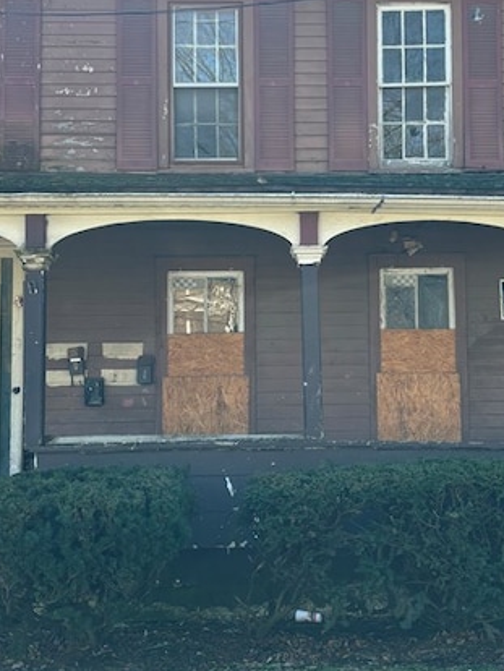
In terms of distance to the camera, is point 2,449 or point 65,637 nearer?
point 65,637

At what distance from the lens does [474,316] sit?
1027 cm

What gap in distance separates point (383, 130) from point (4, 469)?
5.45 meters

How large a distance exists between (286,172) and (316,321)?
8.20 ft

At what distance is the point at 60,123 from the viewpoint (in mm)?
10386

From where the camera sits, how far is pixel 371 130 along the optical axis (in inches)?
409

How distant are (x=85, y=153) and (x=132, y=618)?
17.7 ft

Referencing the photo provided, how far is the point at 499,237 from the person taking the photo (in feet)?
33.8

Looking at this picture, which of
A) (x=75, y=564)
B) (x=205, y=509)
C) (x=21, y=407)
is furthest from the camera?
(x=21, y=407)

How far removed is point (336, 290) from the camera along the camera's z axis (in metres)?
10.4

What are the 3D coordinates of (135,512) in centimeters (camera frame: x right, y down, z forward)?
(-77, 117, 635)

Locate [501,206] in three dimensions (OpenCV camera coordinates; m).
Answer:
(2.34, -1.21, 8.69)

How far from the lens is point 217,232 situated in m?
10.4

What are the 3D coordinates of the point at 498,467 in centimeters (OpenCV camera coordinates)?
(177, 95, 672)

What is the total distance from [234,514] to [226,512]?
26.0 inches

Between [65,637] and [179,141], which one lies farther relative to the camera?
[179,141]

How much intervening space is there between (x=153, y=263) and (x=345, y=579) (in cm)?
469

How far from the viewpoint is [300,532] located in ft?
21.6

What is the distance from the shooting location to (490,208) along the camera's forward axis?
8739 mm

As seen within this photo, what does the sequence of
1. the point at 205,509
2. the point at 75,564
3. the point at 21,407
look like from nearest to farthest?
1. the point at 75,564
2. the point at 205,509
3. the point at 21,407

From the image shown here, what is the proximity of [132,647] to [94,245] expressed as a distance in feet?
16.1

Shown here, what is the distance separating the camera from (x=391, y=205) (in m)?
8.63
